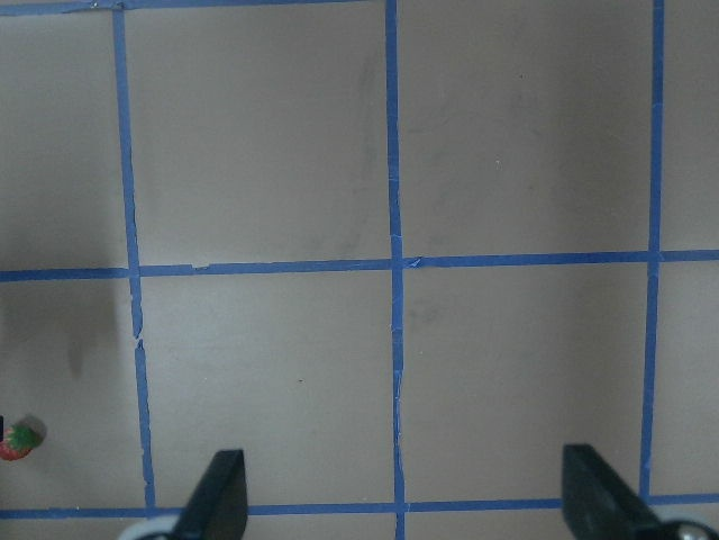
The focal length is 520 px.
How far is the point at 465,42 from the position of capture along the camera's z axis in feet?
1.499

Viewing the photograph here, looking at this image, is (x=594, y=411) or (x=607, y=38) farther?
(x=594, y=411)

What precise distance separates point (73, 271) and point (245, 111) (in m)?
0.216

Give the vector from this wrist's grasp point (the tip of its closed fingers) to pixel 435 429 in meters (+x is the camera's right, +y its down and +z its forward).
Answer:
(0.059, 0.092, 0.338)

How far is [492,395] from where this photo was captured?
0.494m

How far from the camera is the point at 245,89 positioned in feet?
1.516

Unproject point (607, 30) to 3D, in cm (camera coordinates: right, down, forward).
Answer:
(21.6, -21.1, 45.5)

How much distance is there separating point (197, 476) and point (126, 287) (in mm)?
194

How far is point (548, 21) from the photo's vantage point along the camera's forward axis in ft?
1.491

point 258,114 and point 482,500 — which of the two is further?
point 482,500

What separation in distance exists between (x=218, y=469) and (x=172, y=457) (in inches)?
16.39

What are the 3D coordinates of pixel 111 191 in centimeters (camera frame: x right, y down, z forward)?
(-22.6, -7.3, 47.3)

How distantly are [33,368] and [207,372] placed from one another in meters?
0.165

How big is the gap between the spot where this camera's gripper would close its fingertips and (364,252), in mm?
328

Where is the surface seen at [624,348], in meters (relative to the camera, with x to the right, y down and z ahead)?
(0.247, 0.071, 0.489)

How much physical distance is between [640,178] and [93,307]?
51.5cm

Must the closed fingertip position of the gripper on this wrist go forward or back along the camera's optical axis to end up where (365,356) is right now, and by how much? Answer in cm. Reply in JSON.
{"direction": "forward", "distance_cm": 33.0}

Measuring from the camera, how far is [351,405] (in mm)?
496

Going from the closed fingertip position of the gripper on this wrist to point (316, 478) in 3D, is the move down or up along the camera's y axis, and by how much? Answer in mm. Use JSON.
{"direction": "down", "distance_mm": 142}

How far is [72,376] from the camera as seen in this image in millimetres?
492

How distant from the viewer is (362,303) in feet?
1.590

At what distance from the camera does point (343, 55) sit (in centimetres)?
45.9

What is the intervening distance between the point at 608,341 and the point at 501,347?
100 millimetres

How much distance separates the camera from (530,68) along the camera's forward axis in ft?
1.507

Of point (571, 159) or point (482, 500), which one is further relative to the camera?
point (482, 500)
